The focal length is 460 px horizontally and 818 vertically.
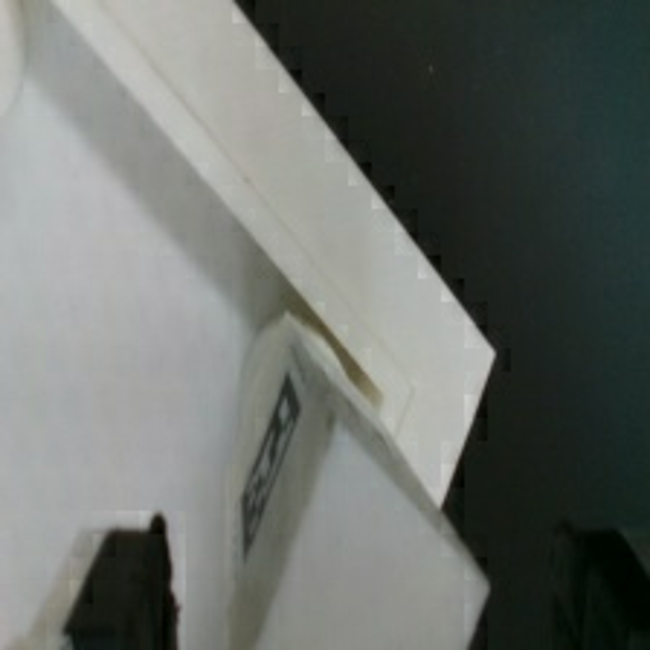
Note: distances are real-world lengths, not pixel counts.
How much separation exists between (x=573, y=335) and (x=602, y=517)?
48 millimetres

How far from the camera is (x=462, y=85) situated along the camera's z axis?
16.8 cm

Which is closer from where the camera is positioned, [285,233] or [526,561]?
[285,233]

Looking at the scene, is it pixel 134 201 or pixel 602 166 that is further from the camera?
pixel 602 166

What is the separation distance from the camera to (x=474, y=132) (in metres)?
0.171

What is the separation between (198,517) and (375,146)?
95 mm

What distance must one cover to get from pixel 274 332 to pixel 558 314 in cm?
11.6

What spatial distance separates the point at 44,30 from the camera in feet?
0.449

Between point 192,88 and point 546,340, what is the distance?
142 mm

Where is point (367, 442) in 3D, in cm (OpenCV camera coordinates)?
(0.6, 1.1, 7.3)

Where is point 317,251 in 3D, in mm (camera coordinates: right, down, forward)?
(-3, -11, 132)

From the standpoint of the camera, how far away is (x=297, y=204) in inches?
5.12

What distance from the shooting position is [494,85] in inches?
6.73

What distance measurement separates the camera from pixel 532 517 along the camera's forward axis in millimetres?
188

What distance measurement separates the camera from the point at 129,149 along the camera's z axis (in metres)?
0.144

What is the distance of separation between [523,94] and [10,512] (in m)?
0.195

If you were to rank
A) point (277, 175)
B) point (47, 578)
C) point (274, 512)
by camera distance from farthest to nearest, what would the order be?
point (47, 578) → point (277, 175) → point (274, 512)

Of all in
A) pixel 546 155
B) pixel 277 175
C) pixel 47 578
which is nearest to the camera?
pixel 277 175

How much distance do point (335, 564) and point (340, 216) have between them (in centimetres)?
7.5

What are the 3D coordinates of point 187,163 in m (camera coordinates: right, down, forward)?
(-0.046, -0.028, 0.147)

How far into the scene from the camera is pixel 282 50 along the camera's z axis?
0.155 metres

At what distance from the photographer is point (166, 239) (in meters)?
0.148

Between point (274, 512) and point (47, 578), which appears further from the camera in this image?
point (47, 578)
